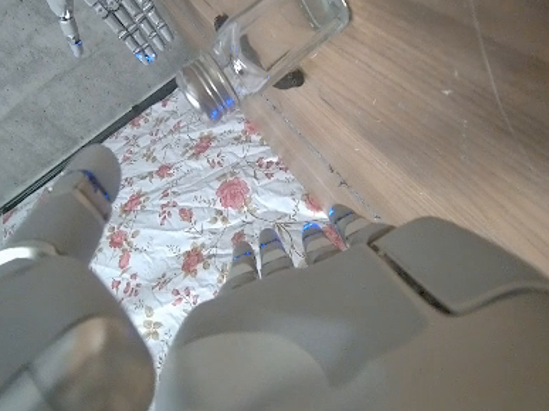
<question>Estimate how far from the lens the point at 373,44 is. Roughly is fine. Reply in plain English.</question>
<answer>From the viewpoint of this photo, the point at 373,44 is 0.17m away.</answer>
<question>Estimate how far from the lens the point at 434,46 is. Roughly is fine. Reply in plain English.</question>
<answer>From the viewpoint of this photo, the point at 434,46 is 0.14m away.</answer>
<question>Estimate how far from the lens the point at 170,258 is. Roughly is fine. Reply in plain English.</question>
<answer>From the viewpoint of this photo, the point at 170,258 is 0.76m away.</answer>
<question>Estimate how far from the lens the point at 47,165 is. Roughly is fine. Reply in plain English.</question>
<answer>From the viewpoint of this photo, the point at 47,165 is 1.08m away.</answer>
<question>Estimate how far from the lens the point at 125,145 is. Roughly is fine. Reply in plain English.</question>
<answer>From the viewpoint of this photo, the point at 125,145 is 1.00m away.</answer>
<question>Estimate how far from the lens the point at 31,13 is. Roughly is fine. Reply in plain English.</question>
<answer>From the viewpoint of this photo, the point at 31,13 is 0.81m away.</answer>
<question>please estimate depth for the point at 511,196
Roughly is fine. Reply in plain English.</question>
<answer>From the viewpoint of this photo, the point at 511,196 is 0.15m away.</answer>
<question>Tell me how far it is between the point at 47,165 and the point at 434,46. Roughly is fine. Reply in plain English.</question>
<answer>distance from the point at 47,165 to the point at 434,46 is roughly 1.28m</answer>
